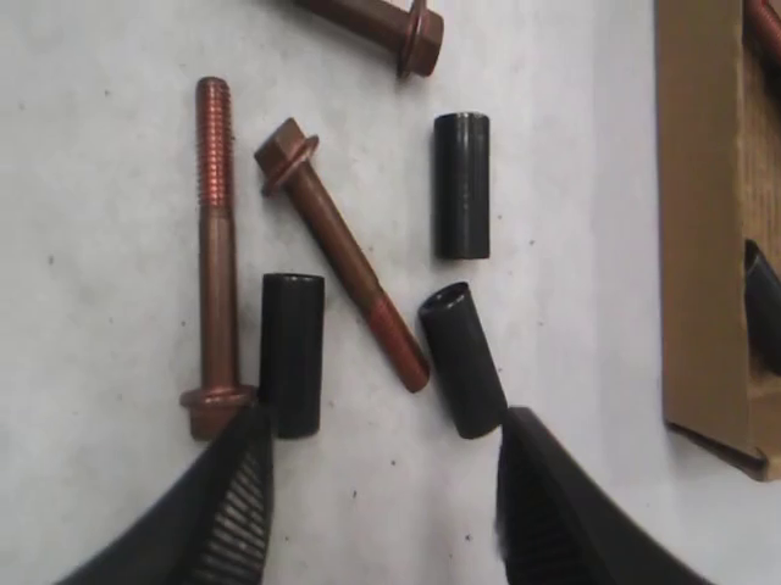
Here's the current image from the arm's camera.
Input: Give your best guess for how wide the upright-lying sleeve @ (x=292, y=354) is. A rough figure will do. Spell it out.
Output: fifteen millimetres
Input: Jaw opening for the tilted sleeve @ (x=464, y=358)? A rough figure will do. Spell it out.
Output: sixteen millimetres
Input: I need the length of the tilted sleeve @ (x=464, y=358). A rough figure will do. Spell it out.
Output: forty-two millimetres
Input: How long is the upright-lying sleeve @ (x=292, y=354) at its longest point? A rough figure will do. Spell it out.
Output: forty-two millimetres
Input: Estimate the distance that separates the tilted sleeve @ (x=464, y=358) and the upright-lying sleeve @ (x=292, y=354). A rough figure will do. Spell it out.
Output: forty-seven millimetres
